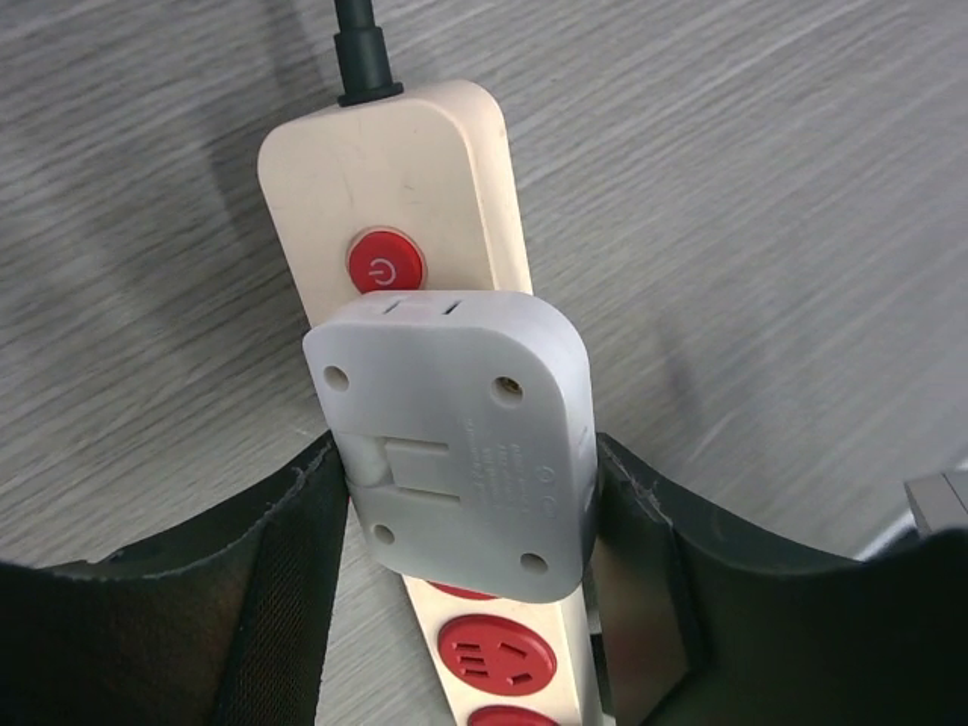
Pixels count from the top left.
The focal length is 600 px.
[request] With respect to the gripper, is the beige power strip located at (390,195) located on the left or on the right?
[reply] I'm going with left.
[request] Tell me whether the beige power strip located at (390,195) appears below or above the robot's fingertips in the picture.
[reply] The beige power strip located at (390,195) appears above the robot's fingertips in the picture.
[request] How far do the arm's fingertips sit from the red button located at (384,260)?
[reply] 5cm away.
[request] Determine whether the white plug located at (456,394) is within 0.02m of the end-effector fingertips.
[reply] no
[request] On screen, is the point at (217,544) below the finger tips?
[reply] Yes.
